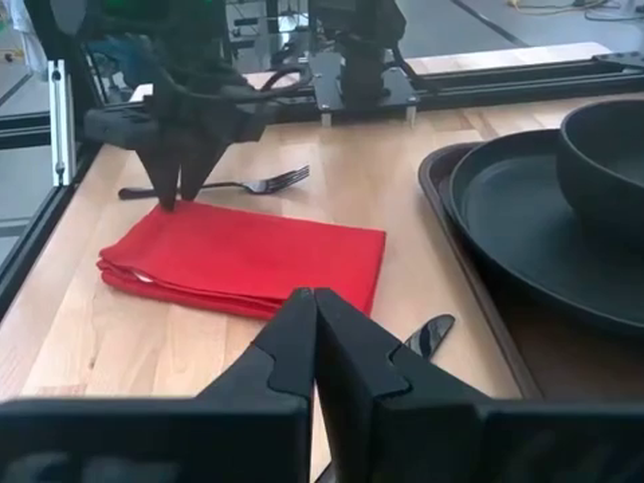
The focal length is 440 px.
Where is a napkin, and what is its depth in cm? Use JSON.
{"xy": [209, 256], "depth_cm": 36.6}
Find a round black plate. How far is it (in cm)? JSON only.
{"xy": [635, 294], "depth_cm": 30.3}
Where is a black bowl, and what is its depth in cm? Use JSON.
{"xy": [632, 141], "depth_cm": 36.0}
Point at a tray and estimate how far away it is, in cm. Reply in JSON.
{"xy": [573, 362], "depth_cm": 27.2}
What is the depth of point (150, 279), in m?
0.350
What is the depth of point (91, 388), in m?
0.293
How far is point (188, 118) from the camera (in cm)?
37.8
